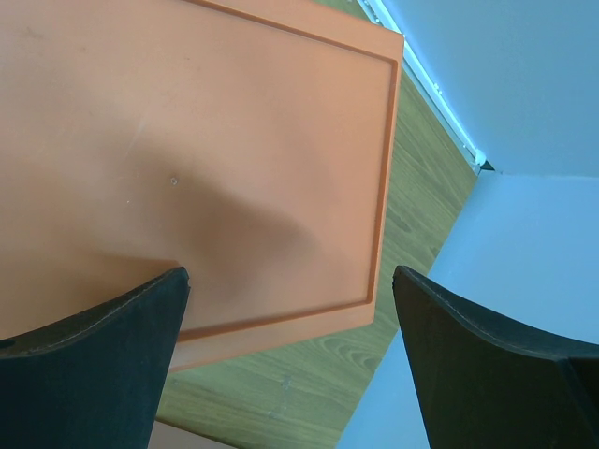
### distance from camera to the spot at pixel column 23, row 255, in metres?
approx. 0.121 m

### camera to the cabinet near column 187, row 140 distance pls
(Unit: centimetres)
approx. 14.4 cm

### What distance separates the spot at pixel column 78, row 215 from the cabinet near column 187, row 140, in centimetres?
approx. 4.8 cm

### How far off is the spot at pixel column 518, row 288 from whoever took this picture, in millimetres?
approx. 441 mm

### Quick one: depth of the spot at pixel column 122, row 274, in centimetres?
approx. 13.9 cm

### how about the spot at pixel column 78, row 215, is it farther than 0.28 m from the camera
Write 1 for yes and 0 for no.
0

